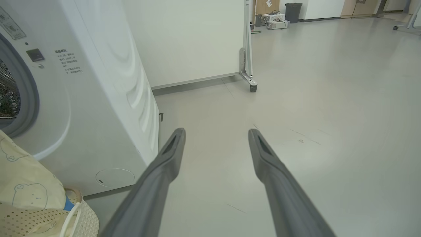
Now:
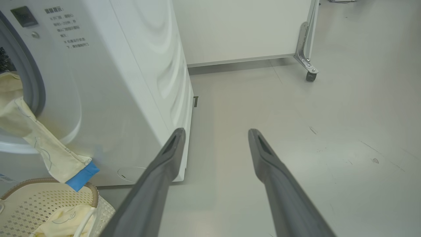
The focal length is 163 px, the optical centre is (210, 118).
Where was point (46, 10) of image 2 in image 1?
[55, 51]
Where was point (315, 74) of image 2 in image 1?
[255, 86]
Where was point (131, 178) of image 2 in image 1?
[108, 183]
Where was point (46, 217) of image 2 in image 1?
[26, 231]
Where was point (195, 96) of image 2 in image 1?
[160, 113]
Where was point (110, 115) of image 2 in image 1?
[93, 121]
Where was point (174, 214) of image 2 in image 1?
hidden
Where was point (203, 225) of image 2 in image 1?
[175, 210]
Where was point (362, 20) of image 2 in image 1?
[292, 42]
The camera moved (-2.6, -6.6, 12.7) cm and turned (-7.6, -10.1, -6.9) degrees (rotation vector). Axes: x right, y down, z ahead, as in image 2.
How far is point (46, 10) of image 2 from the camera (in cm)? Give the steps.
In image 1: (55, 51)
Lens distortion: too large to triangulate
Depth ≈ 15.8 cm
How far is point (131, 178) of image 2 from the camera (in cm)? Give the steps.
In image 1: (108, 183)
Lens distortion: small
Without the rotation = (108, 183) rotated by (7.6, 10.1, 6.9) degrees = (142, 145)
Disparity in y = 145 − 178 = -33 px
Pixels from centre = 145 − 118 = 27 px
Depth = (focal length × move down − pixels from centre × move ahead) / disparity = (163 × (-6.6) − 27 × 12.7) / (-33) = (-1075.8 − 342.9) / (-33) = -1418.7 / (-33) = 43.0 cm
